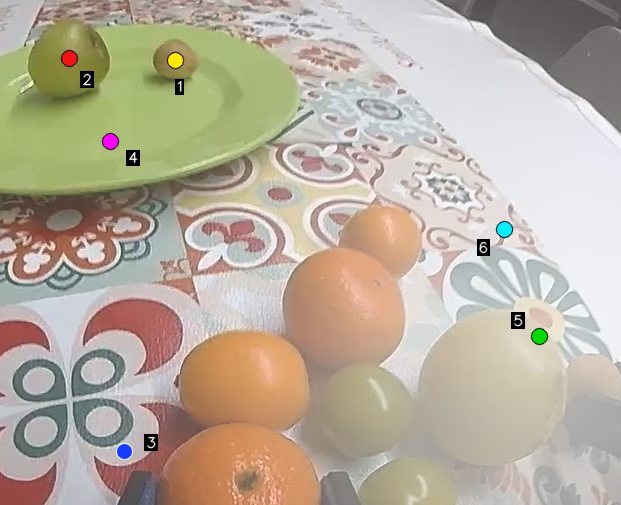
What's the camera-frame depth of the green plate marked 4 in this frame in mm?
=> Approx. 232mm
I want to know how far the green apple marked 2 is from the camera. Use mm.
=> Approx. 238mm
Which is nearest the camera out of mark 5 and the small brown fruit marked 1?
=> Mark 5
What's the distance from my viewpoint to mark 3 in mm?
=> Approx. 127mm
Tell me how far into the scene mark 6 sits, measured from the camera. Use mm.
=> Approx. 253mm
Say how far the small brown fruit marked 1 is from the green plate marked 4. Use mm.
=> Approx. 78mm
